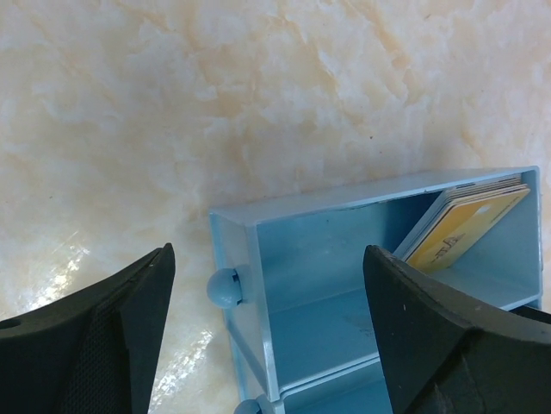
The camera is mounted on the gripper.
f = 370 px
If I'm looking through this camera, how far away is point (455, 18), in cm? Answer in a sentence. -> The distance from the camera to point (455, 18) is 25.5 cm.
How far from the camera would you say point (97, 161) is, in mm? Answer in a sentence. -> Measured from the camera, point (97, 161) is 185 mm away.
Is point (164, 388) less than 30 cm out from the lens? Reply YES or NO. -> YES.
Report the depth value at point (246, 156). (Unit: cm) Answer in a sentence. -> From the lens, point (246, 156) is about 21.3 cm away.
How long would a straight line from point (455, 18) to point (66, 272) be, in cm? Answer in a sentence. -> From point (455, 18) to point (66, 272) it is 29.0 cm.
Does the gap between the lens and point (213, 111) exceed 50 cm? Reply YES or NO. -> NO.
